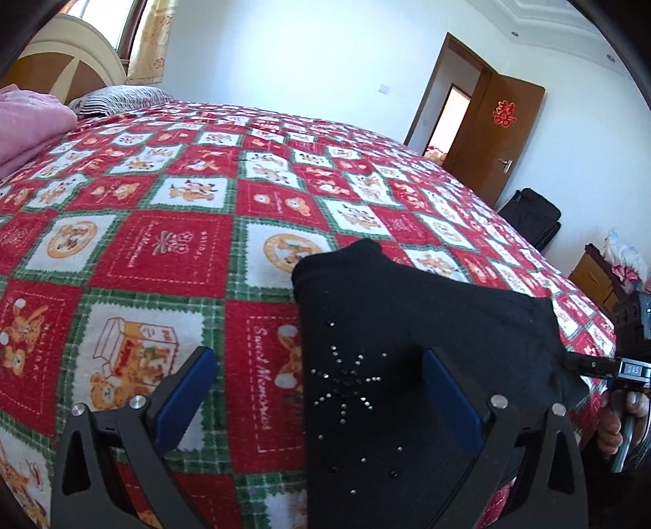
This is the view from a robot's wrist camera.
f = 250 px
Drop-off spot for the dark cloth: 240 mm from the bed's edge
Let me know the depth of the bear-print bedspread located at <171, 252>. (in centimeters)
15.1 cm
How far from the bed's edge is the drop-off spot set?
240 mm
How far back from the lens is the spot at <457, 176> (centimeters)?
248.6 cm
Pick the farther one: the spot at <395, 110> or the point located at <399, 326>.
The spot at <395, 110>
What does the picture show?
A bedroom with a red, bear-print bedspread on a bed, a dark cloth item with shiny studs lying on it, and dark gripper jaws in the foreground.
Hey, which is nearer the camera, the spot at <494, 245> or the spot at <398, 170>?
The spot at <494, 245>
